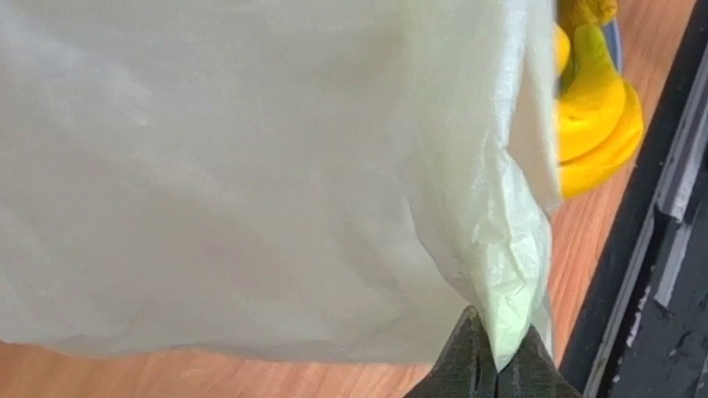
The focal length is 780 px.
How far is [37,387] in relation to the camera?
0.284m

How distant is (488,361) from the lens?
0.114 m

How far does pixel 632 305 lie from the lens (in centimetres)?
42.6

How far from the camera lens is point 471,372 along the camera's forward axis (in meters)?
0.109

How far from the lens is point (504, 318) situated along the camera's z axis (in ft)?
0.395

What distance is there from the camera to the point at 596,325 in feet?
1.351

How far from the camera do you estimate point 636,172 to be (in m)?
0.449

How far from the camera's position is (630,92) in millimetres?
365

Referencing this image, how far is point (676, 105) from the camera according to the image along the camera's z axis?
47.4 cm
